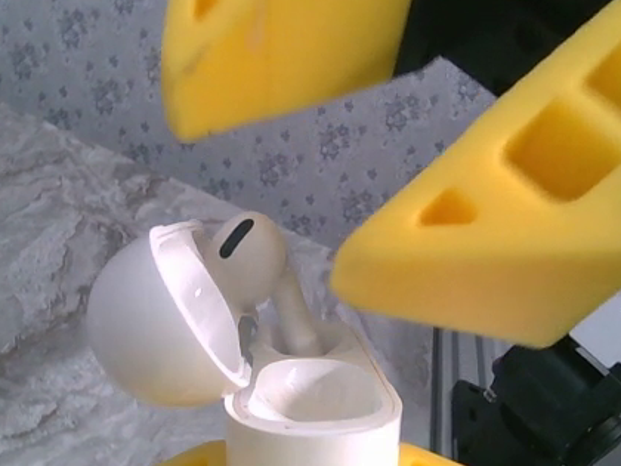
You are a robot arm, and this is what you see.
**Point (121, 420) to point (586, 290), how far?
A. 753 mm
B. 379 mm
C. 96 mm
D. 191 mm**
B

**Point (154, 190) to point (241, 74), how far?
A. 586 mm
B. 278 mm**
A

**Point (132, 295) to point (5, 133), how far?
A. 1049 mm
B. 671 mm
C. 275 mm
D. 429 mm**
B

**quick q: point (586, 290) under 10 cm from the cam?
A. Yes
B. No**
A

